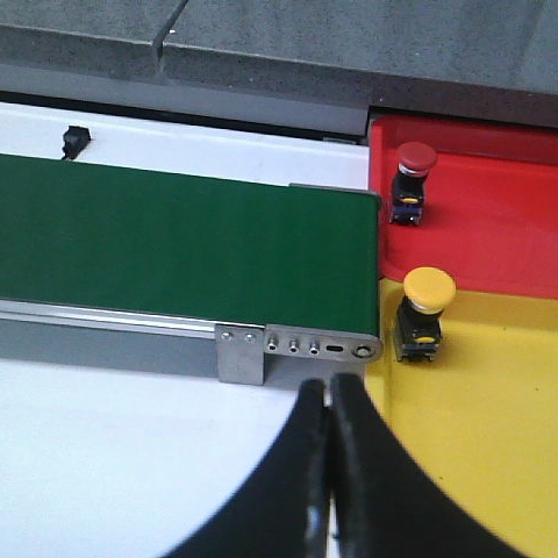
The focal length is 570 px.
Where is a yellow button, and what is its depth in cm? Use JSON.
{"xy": [429, 287], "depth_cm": 40.5}
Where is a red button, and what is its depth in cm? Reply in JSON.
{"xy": [416, 156], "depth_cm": 51.4}
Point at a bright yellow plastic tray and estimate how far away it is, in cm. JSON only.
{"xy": [553, 415], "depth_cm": 42.7}
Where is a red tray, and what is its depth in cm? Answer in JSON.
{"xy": [541, 214], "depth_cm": 58.9}
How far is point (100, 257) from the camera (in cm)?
40.9
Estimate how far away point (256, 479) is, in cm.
7.7
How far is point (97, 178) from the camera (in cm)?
46.6
